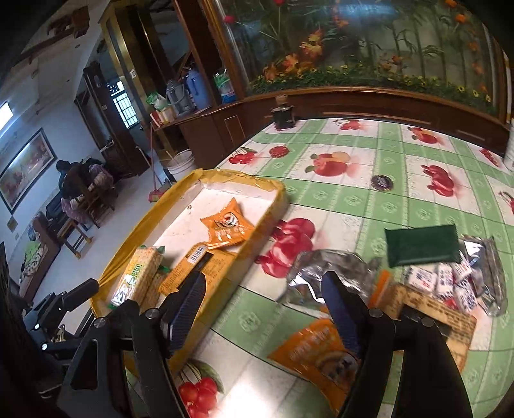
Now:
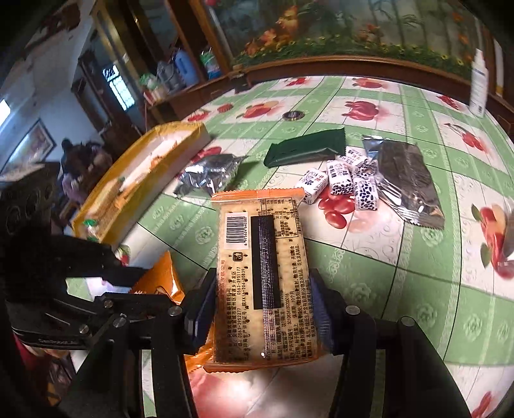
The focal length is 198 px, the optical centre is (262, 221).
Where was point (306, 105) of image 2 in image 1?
[386, 166]
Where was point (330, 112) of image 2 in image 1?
[415, 181]
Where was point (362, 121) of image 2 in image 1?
[447, 197]
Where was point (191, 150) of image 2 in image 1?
[273, 223]
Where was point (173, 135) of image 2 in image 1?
[223, 185]
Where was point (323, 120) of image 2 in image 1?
[415, 195]
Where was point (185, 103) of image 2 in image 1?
[197, 129]
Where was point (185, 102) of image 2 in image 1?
[198, 128]
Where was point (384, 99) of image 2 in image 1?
[448, 162]
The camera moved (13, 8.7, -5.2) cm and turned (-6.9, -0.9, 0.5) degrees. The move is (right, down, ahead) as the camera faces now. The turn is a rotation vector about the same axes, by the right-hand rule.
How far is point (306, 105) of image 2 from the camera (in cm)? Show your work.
Match in image 1: (386, 166)
Lens distortion: too large to triangulate
Depth by eye ≈ 31.2 cm
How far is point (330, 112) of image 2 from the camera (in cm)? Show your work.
Match in image 1: (415, 181)
Lens distortion: too large to triangulate
Depth by eye ≈ 27.6 cm
